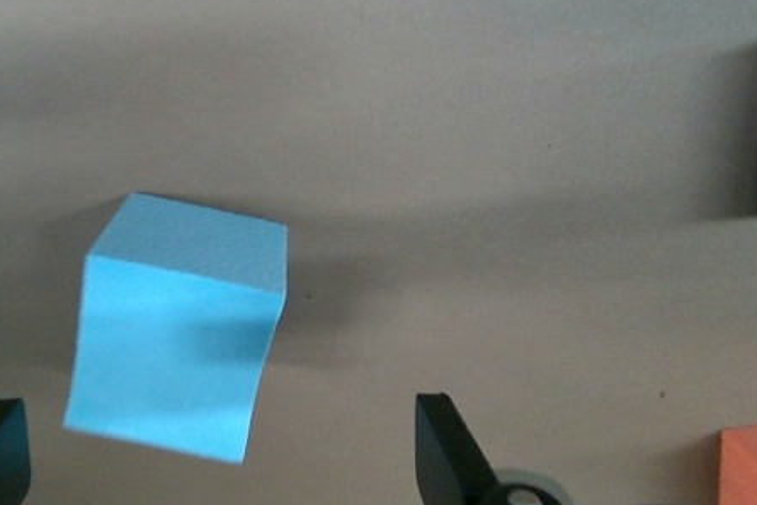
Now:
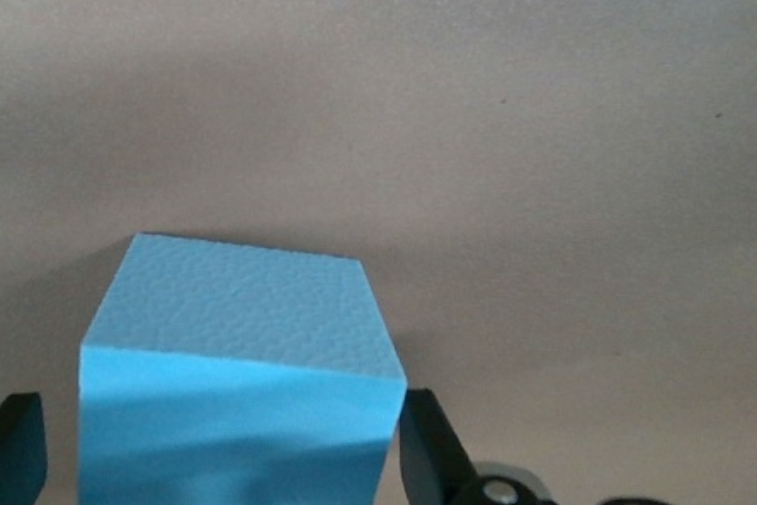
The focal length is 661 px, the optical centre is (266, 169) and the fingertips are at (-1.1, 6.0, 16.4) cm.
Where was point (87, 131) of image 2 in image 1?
[114, 101]
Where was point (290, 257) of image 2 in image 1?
[236, 218]
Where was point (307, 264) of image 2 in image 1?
[247, 224]
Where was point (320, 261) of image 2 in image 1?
[257, 223]
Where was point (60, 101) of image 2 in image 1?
[98, 74]
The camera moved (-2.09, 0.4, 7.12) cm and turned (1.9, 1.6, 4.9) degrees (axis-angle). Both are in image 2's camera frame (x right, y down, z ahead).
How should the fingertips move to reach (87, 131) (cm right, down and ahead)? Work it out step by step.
In image 1: (114, 101)
Lens distortion: small
With the camera's turn undone = (114, 101) rotated by (-1.9, -1.6, -4.9) degrees = (91, 137)
Disparity in y = 137 - 131 = 6 px, too small to triangulate
Depth by eye ≈ 16.4 cm
Right of the camera = (x - centre x) × depth / focal length = (87 - 266) × 16.4 / 661 = -4.4 cm
Down from the camera = (y - centre y) × depth / focal length = (131 - 169) × 16.4 / 661 = -0.9 cm
Offset = (right, down, depth) - fingertips = (-4.4, -0.9, 16.4) - (-1.1, 6.0, 16.4) = (-3.3, -6.9, 0.0) cm
Between the fingers? no
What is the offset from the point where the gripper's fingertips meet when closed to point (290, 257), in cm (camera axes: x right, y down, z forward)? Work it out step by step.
In image 1: (236, 218)
Lens distortion: small
With the camera's turn undone = (236, 218) rotated by (-1.9, -1.6, -4.9) degrees = (223, 243)
Disparity in x = 223 - 290 = -67 px
Pixels from centre = 223 - 266 = -43 px
Depth = (focal length × move right - pixels from centre × move ahead) / disparity = (661 × (-2.09) - (-43) × 7.12) / (-67) = (-1381.49 - (-306.16)) / (-67) = -1075.33 / (-67) = 16.0 cm
Right of the camera = (x - centre x) × depth / focal length = (290 - 266) × 16.0 / 661 = 0.6 cm
Down from the camera = (y - centre y) × depth / focal length = (257 - 169) × 16.0 / 661 = 2.1 cm
Offset = (right, down, depth) - fingertips = (0.6, 2.1, 16.0) - (-1.1, 6.0, 16.4) = (1.7, -3.9, -0.4) cm
Between the fingers? no
